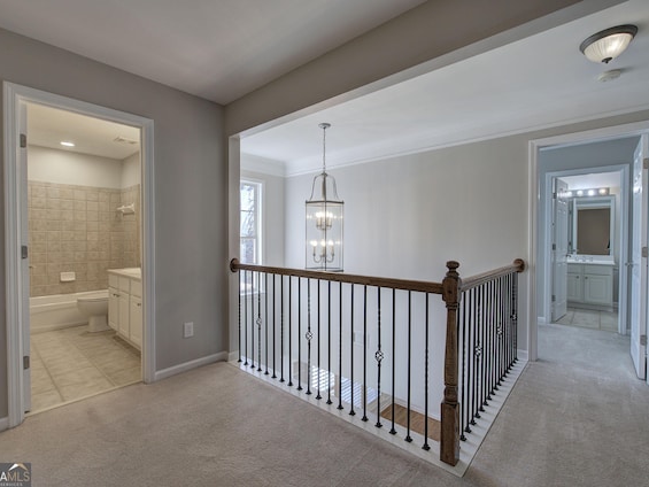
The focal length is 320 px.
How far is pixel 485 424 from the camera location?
2.03 meters

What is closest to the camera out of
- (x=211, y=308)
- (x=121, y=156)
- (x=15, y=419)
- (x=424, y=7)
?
(x=424, y=7)

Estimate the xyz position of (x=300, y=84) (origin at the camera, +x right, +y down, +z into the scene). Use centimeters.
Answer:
(-18, -117, 238)

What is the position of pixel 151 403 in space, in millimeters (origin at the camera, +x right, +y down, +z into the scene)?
(-1234, 1139, 2317)

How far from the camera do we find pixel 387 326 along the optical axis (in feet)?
14.1

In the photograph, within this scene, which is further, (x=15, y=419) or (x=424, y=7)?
(x=15, y=419)

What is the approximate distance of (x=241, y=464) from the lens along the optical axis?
169cm

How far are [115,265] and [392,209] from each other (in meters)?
4.44

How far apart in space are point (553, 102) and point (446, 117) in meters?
0.92

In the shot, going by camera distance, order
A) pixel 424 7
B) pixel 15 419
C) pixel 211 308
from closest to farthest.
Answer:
pixel 424 7, pixel 15 419, pixel 211 308

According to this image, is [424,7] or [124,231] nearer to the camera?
[424,7]

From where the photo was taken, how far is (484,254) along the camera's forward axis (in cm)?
349

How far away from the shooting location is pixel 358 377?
15.4ft

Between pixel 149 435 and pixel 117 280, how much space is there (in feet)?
8.04

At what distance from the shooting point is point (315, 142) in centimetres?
428

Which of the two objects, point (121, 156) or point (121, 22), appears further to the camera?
point (121, 156)

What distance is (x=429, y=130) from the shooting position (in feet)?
12.3

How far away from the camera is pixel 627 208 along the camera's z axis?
4109 millimetres

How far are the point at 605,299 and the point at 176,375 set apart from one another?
6.65m

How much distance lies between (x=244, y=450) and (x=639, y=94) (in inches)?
151

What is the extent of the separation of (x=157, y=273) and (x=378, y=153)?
3.05 metres

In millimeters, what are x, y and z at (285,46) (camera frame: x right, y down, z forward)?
(-255, -1287, 2122)

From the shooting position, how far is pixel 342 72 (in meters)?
2.11
